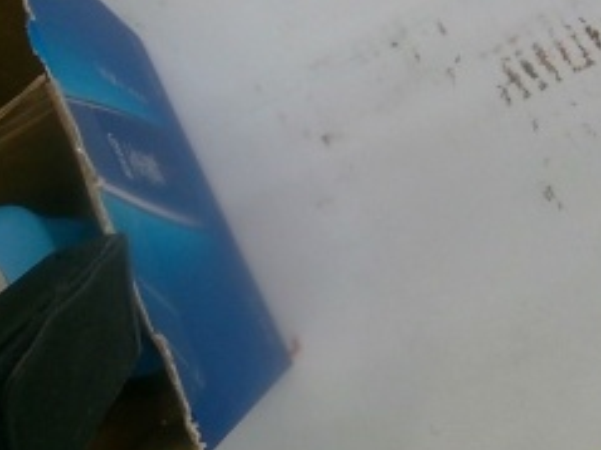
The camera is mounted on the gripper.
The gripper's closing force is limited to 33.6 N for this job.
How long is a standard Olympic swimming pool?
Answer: A standard Olympic swimming pool is 50 metres long.
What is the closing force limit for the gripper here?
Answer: 33.6 N
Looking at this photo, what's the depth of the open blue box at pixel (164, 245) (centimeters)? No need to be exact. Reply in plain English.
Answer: 24 cm from the camera.
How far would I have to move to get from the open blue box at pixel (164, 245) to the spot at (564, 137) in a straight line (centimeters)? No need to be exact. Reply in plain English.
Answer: About 25 cm apart.
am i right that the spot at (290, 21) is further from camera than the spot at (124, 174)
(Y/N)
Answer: Y
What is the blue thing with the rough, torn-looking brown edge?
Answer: An open cardboard box
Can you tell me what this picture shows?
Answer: A blurry view of an open blue cardboard box with a dark object and something light blue at its open side, next to a pale surface with dark scuff marks.
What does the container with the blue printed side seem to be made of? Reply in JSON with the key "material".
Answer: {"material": "cardboard"}
